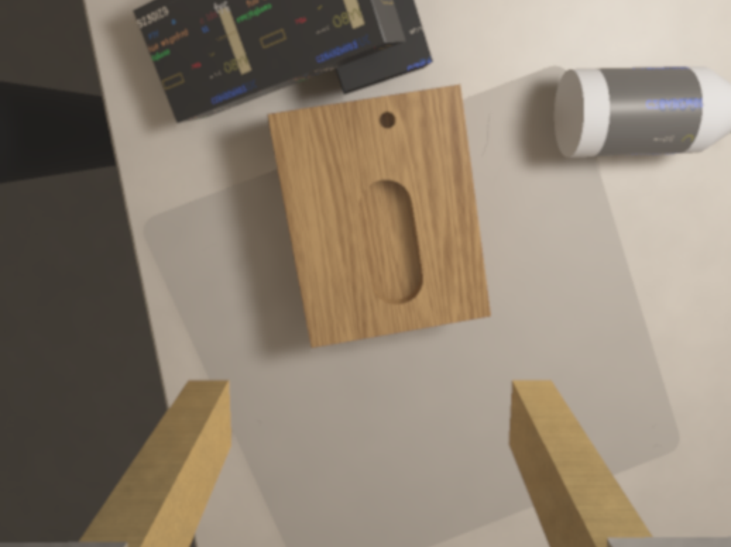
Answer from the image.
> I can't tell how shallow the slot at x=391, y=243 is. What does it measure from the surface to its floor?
about 0.012 m
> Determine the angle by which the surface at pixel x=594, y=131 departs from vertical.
about 65°
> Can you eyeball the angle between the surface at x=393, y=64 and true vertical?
about 89°
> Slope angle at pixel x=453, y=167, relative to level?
about 0°
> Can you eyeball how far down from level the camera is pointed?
about 77°
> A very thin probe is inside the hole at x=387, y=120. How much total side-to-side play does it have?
about 0.010 m
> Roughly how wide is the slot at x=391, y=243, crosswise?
about 0.032 m
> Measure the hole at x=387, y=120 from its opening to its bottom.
about 0.012 m
